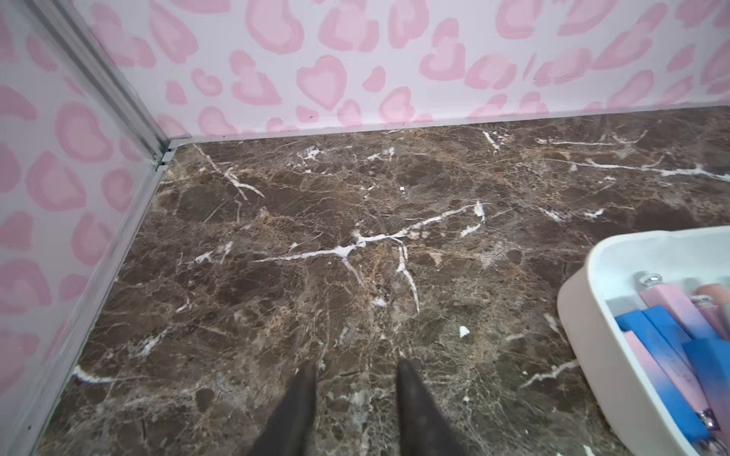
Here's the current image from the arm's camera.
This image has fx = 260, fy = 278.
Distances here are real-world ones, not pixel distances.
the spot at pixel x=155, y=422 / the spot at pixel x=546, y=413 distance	32.3 cm
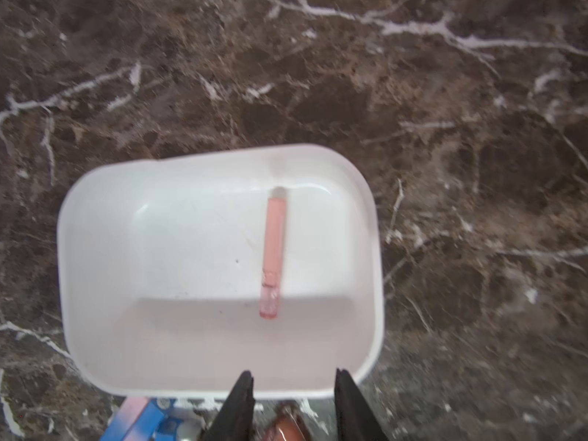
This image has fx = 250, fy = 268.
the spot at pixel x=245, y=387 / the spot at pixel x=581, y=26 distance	35.4 cm
